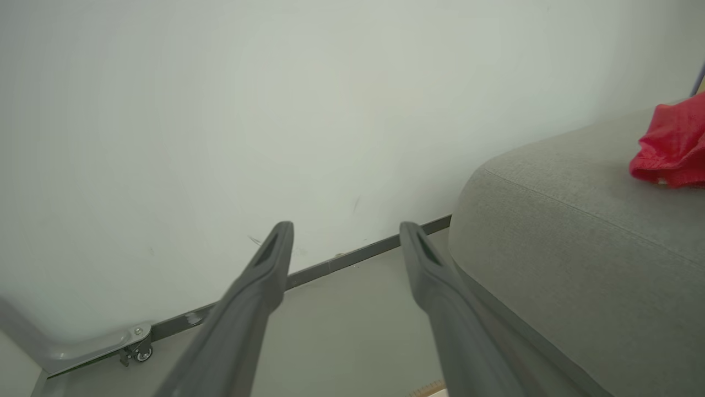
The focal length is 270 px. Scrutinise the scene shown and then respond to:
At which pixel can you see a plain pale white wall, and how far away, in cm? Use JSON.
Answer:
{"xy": [248, 110], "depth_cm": 53.0}

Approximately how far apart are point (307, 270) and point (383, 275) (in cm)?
22.1

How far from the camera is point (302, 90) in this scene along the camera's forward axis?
0.550m

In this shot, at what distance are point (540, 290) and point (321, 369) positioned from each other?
0.446m

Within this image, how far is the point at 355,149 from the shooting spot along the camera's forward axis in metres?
0.659

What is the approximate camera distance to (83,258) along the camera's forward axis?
1.691ft

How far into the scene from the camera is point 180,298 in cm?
64.2

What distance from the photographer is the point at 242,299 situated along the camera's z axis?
0.232ft

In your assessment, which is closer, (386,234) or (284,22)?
(284,22)

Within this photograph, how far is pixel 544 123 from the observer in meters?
0.875

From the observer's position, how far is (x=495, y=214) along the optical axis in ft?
1.595

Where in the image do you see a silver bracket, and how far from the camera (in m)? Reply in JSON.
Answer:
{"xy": [129, 334], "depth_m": 0.582}

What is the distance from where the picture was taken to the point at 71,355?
526 mm

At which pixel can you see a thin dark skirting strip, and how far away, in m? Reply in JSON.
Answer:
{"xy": [352, 257], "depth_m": 0.815}

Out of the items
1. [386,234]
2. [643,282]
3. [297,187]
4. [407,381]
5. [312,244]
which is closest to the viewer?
[643,282]

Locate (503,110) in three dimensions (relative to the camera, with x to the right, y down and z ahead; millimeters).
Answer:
(449, -296, 781)

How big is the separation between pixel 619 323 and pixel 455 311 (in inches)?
17.21

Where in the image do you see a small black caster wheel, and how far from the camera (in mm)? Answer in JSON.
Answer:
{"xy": [142, 354], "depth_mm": 592}

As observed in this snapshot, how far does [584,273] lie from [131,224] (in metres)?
0.797

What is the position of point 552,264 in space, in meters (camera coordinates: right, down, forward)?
(0.307, 0.084, 0.400)

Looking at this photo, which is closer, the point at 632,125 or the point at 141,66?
the point at 141,66
